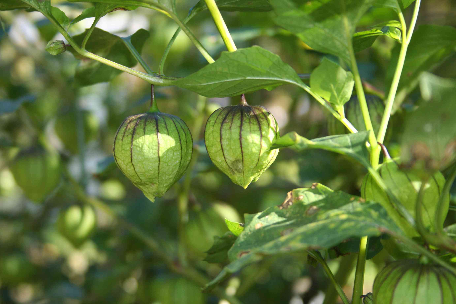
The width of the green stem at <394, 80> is 3 mm.
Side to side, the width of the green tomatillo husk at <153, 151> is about 41 mm.
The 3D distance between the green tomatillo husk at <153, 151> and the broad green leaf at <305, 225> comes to 96 mm.
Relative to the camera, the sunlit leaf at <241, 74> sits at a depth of 284 mm.
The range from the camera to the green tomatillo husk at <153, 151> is 316 mm.
